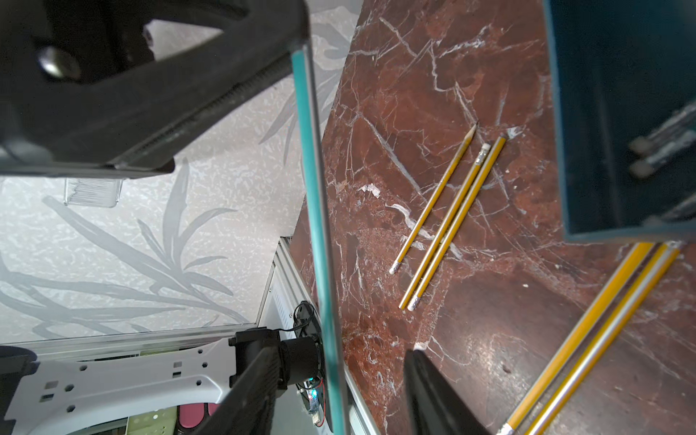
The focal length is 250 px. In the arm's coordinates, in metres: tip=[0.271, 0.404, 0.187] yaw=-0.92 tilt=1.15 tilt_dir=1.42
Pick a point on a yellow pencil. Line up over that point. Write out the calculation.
Yellow pencil: pixel (469, 135)
Going straight down, the gripper lands at: (534, 324)
Error right in the picture ~ -0.026 m
Error up in the picture ~ 0.163 m
Picture right, in the arm's axes = (cos(yaw), sin(yaw)) = (cos(-0.92), sin(-0.92)) = (0.606, -0.796)
Picture up, in the arm's axes = (-sin(yaw), cos(yaw)) = (0.796, 0.606)
Move = error right * picture right + error up * picture up = -0.026 * (0.606, -0.796) + 0.163 * (0.796, 0.606) = (0.114, 0.119) m
Target = tip + move = (0.271, 0.404) + (0.114, 0.119) = (0.385, 0.523) m
Distance to move = sqrt(0.114**2 + 0.119**2) = 0.165 m
Lined up already (within 0.02 m)? 0.165 >= 0.02, so no
